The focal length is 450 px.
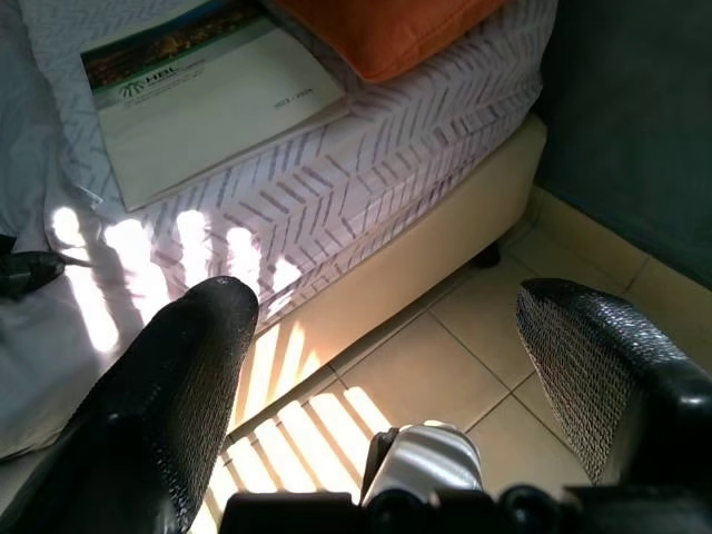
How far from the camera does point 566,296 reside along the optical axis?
0.082m

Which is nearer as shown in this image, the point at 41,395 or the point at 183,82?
the point at 41,395

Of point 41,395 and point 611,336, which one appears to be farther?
point 41,395

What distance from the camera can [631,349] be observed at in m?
0.065

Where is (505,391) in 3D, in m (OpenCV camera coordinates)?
(0.242, 0.200, 0.725)

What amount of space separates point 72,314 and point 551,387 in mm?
311

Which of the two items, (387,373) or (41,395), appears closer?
(41,395)

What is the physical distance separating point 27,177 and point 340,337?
41.3cm

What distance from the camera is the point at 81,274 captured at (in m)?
0.312

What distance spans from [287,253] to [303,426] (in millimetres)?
411

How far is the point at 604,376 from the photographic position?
68mm

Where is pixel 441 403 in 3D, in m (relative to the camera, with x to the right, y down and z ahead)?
(0.139, 0.220, 0.728)

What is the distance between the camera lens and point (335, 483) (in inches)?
26.88

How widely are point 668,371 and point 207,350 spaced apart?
67mm

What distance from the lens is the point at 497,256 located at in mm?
843

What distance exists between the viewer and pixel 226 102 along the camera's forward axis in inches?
16.14

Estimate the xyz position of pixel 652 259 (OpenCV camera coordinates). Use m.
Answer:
(0.478, -0.012, 0.722)

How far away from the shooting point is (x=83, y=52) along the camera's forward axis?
510 millimetres

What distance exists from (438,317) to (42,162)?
61.4 cm

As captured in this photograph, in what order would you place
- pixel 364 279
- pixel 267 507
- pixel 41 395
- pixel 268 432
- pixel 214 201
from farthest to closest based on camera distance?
pixel 268 432 → pixel 364 279 → pixel 214 201 → pixel 41 395 → pixel 267 507

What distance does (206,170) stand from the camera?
14.70 inches

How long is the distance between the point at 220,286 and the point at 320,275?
388mm

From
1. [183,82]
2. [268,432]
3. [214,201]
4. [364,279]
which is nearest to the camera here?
[214,201]
